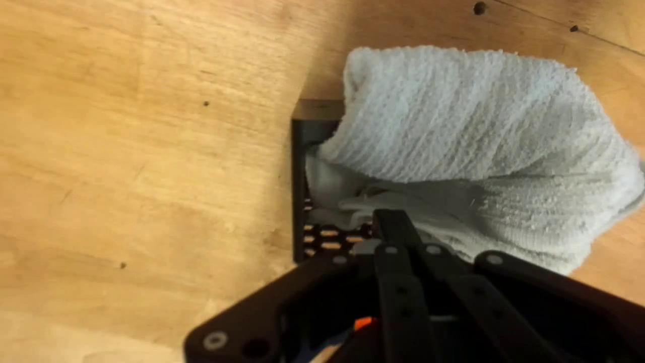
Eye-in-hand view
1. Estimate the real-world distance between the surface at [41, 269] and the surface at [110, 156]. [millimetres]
131
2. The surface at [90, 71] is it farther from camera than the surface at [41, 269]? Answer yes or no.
no
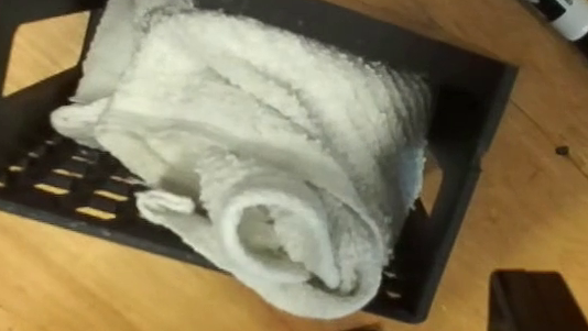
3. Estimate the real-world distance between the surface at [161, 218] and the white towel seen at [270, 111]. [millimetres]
39
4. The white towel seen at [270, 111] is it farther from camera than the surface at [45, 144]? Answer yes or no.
no
